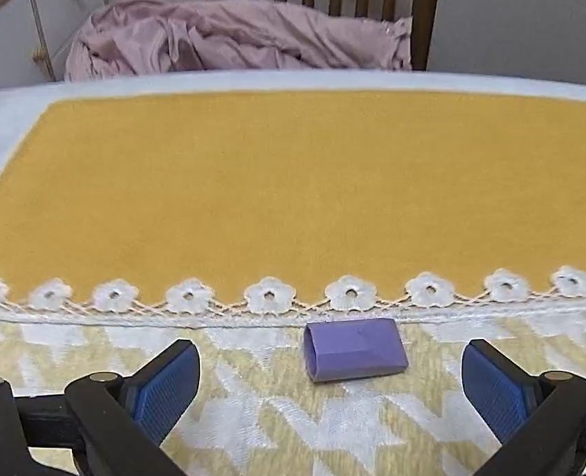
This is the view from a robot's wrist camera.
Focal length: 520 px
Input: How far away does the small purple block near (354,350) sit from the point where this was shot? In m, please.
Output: 0.189 metres
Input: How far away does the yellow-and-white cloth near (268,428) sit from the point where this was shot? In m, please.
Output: 0.181 metres
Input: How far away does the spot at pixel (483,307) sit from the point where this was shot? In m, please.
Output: 0.215 metres
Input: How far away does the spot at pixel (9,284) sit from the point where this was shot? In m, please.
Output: 0.232 metres
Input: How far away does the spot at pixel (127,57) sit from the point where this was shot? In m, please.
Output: 0.663 metres
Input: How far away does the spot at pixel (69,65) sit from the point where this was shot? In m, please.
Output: 0.682 metres
